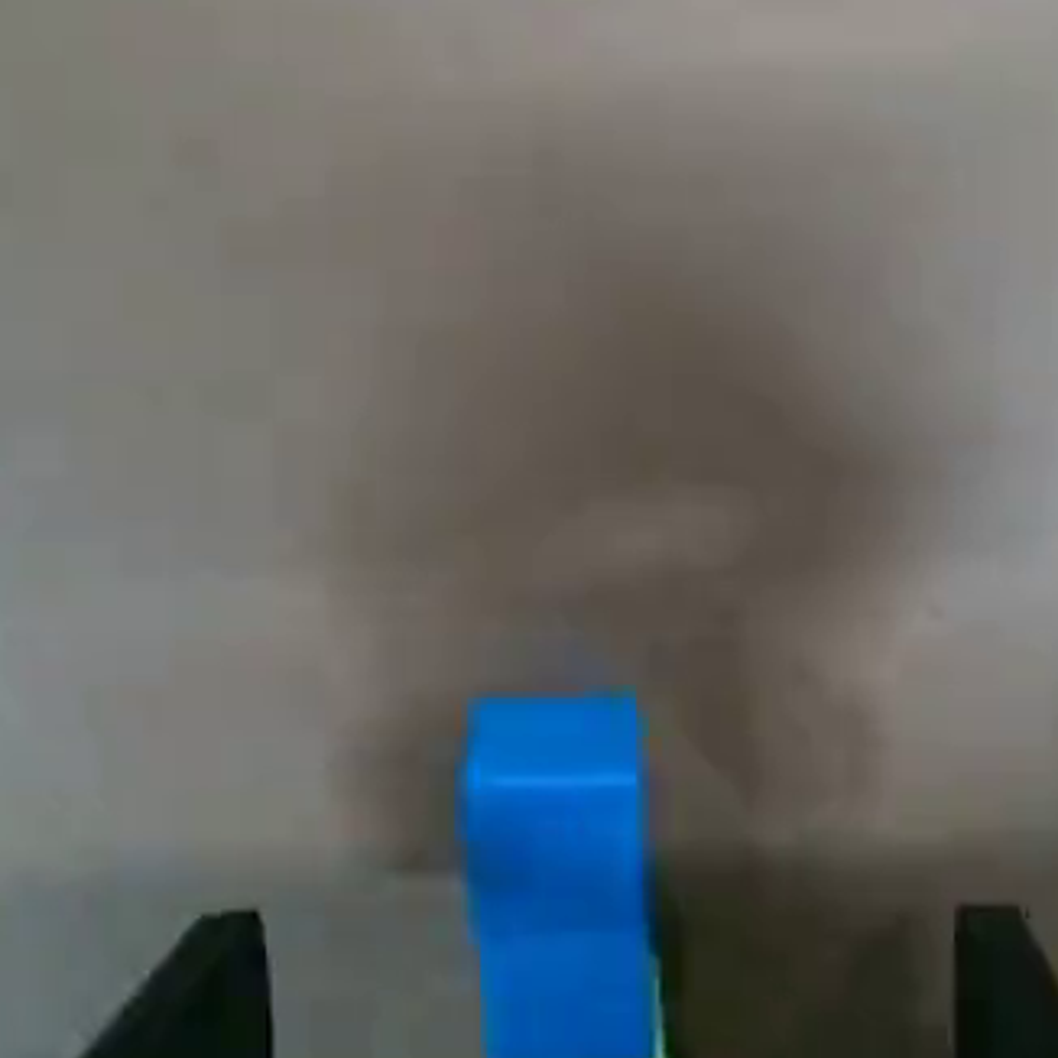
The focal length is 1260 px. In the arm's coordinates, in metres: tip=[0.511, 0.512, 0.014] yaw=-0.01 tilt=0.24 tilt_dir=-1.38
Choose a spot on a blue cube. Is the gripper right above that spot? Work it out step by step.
Blue cube: at (550, 835)
Where the gripper would land: (623, 922)
Gap right in the image ≈ -0.006 m
Gap up in the image ≈ 0.027 m
Image right, in the arm's axes = (cos(yaw), sin(yaw)) = (cos(-0.01), sin(-0.01)) = (1.000, -0.010)
Image up, in the arm's axes = (-sin(yaw), cos(yaw)) = (0.010, 1.000)
Move = gap right × image right + gap up × image up = -0.006 × (1.000, -0.010) + 0.027 × (0.010, 1.000) = (-0.006, 0.027) m
Target = tip + move = (0.511, 0.512) + (-0.006, 0.027) = (0.505, 0.539) m
Length of the move = √((-0.006)² + 0.027²) = 0.028 m
Lined up (within 0.02 m)? 0.028 ≥ 0.02, so no
